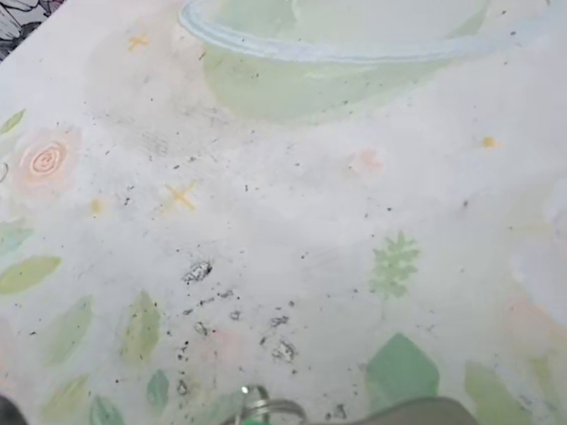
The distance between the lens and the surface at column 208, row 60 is 18 inches.
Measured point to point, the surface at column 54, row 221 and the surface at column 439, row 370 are 10 inches apart.
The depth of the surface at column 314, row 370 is 11 inches.
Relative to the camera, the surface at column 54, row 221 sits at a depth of 15 inches.
